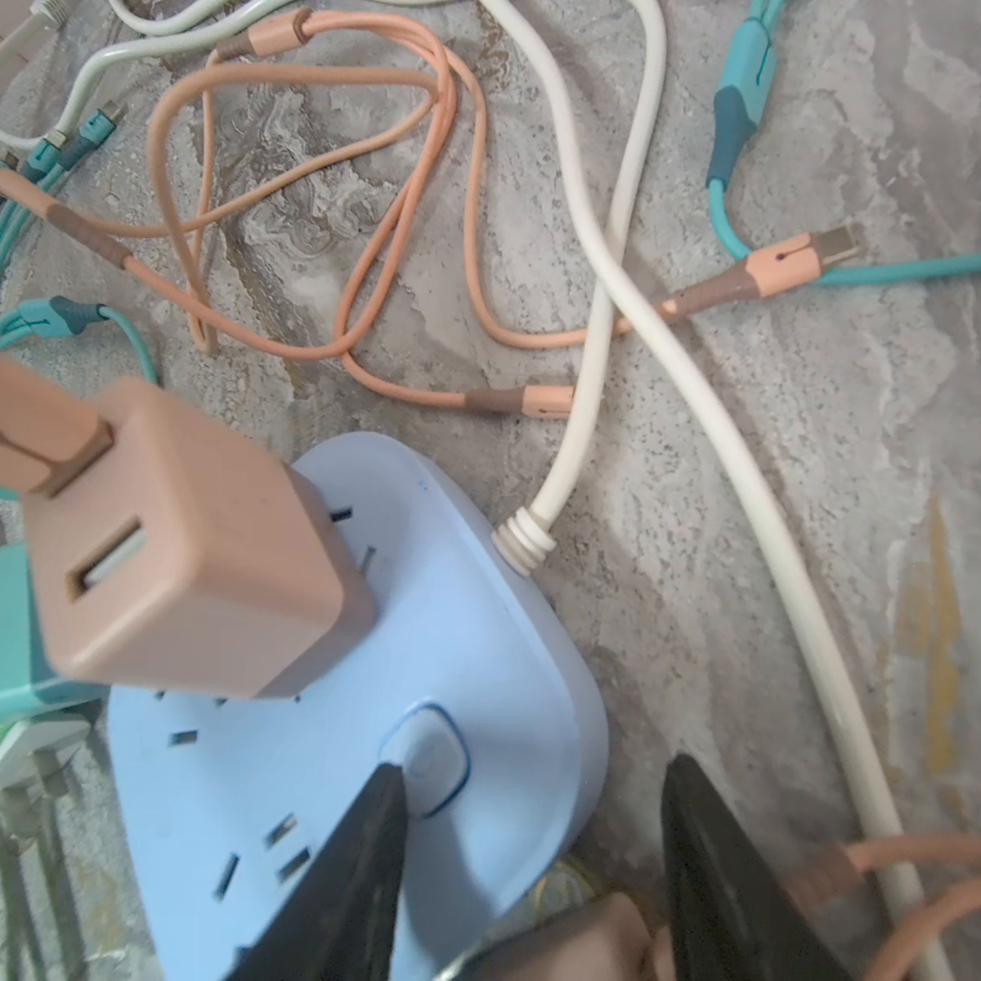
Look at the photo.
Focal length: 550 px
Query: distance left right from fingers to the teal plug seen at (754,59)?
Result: right by 60 mm
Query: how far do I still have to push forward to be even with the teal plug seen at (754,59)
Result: 104 mm
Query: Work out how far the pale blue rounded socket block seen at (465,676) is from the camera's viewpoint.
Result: 100 mm
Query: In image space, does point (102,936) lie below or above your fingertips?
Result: below
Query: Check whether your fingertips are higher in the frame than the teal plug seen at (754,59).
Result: no
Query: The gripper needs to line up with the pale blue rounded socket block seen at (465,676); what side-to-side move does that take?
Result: left by 9 mm
